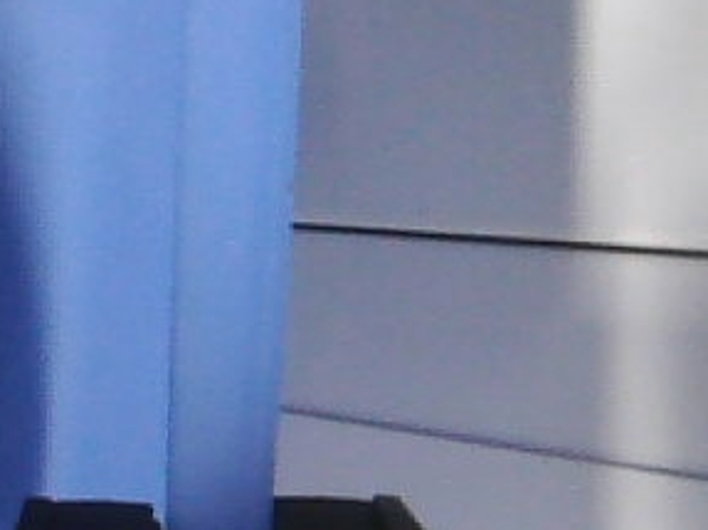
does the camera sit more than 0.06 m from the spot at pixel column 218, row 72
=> yes
